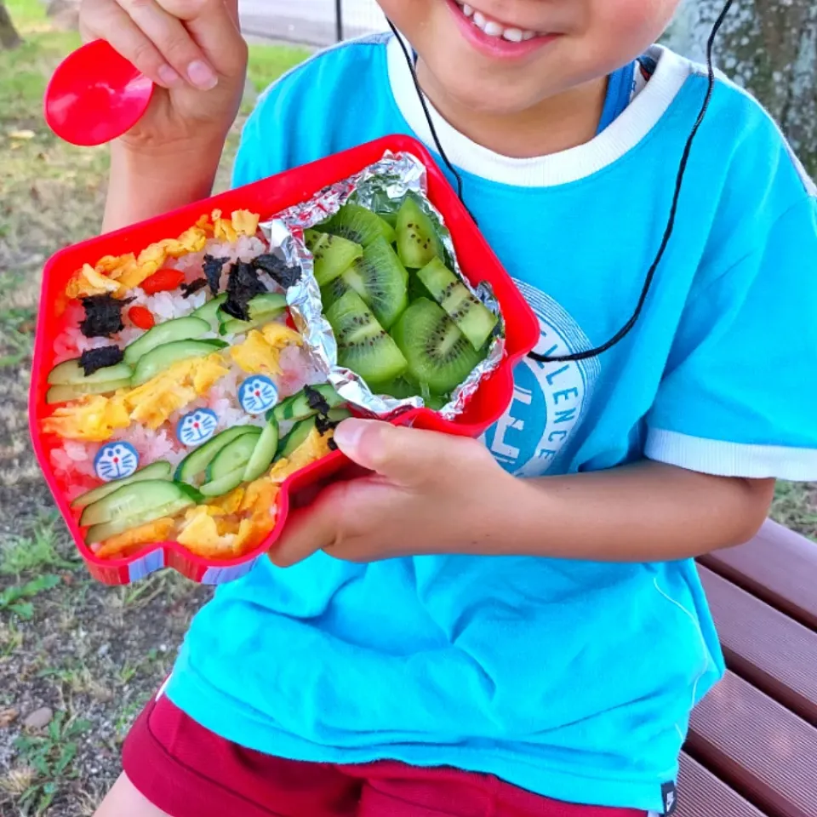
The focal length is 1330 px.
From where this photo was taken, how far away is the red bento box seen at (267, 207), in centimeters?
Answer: 52.7 cm
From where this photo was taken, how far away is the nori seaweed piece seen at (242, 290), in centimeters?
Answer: 51.3 cm
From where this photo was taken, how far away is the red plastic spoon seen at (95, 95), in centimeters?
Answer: 50.5 cm
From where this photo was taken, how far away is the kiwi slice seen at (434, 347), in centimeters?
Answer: 52.0 cm
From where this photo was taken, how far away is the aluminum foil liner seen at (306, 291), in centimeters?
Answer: 50.7 cm
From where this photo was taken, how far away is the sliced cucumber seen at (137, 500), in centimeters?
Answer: 46.5 cm
